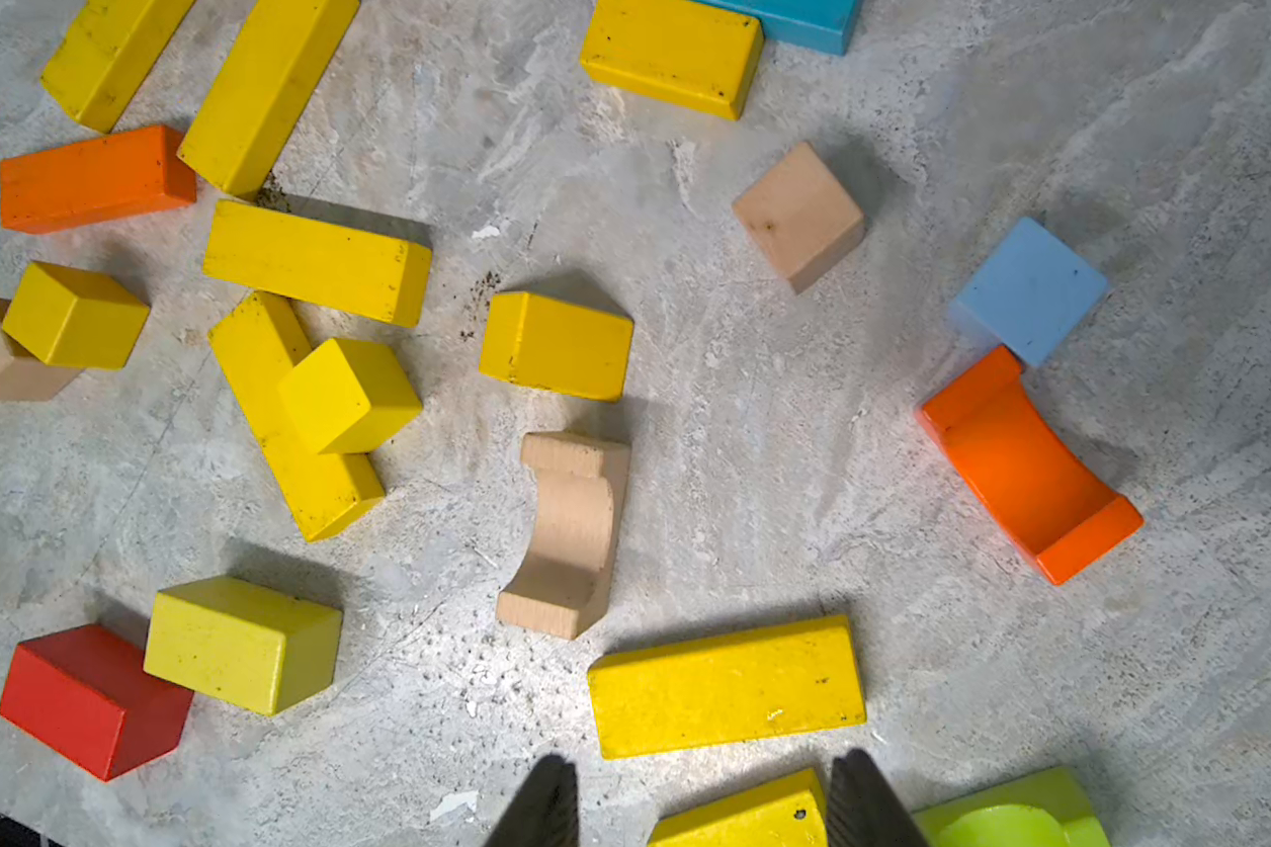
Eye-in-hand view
Which of the short yellow brick at (x=247, y=645) or the longer yellow brick at (x=760, y=682) does not have the other one to its right, from the camera's view?
Answer:
the longer yellow brick
If this shot were printed on clear film and looked at from the back, would the short yellow brick at (x=247, y=645) appear on the right or left of the longer yellow brick at (x=760, y=682)?
Answer:
right
Reading the picture upward from its lower edge, which comes last, the longer yellow brick at (x=760, y=682) or the bare wooden block at (x=800, y=215)?
Answer:
the bare wooden block
When a scanner sweeps this picture from top to bottom, does it reach the bare wooden block at (x=800, y=215) earlier than the longer yellow brick at (x=760, y=682)?
Answer:
yes
